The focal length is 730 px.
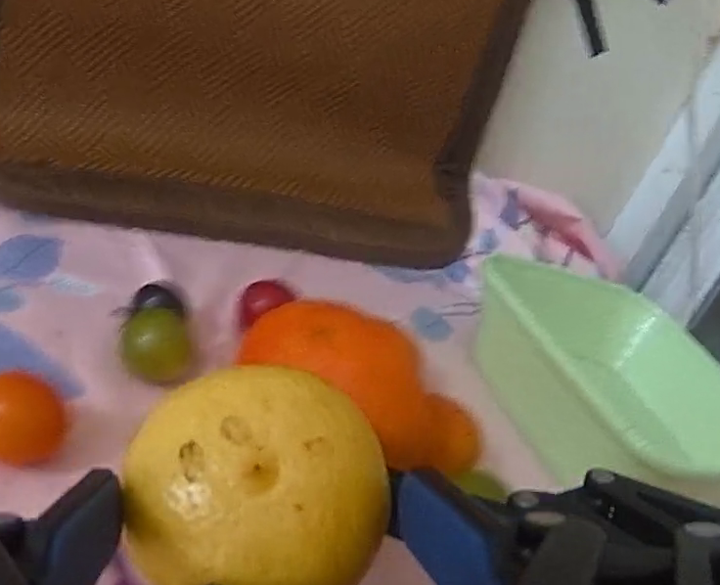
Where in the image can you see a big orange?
(337, 366)

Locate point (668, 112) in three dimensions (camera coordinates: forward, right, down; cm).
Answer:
(66.1, 30.8, -17.7)

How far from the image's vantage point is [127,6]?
37.7cm

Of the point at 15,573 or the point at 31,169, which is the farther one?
the point at 31,169

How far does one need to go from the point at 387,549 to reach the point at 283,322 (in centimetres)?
8.8

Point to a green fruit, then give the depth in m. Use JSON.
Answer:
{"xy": [157, 343], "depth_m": 0.256}

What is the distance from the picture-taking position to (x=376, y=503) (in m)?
0.15

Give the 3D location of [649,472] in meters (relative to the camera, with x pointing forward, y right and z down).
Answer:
(0.280, 0.122, 0.073)

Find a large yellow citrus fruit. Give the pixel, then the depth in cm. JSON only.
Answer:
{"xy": [248, 473], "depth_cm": 14.2}

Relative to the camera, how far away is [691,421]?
1.356ft

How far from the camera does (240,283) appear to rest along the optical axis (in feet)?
1.17

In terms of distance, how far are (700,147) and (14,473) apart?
0.66m

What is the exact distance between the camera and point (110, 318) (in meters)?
0.28

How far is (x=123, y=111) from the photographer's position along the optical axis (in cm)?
41.2

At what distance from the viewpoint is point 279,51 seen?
0.43m

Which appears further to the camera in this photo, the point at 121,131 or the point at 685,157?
the point at 685,157

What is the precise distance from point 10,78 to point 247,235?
0.17m

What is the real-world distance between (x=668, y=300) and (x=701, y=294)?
0.04 meters

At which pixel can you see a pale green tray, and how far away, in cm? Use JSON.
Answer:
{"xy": [630, 385], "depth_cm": 45.1}

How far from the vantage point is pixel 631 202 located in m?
0.71
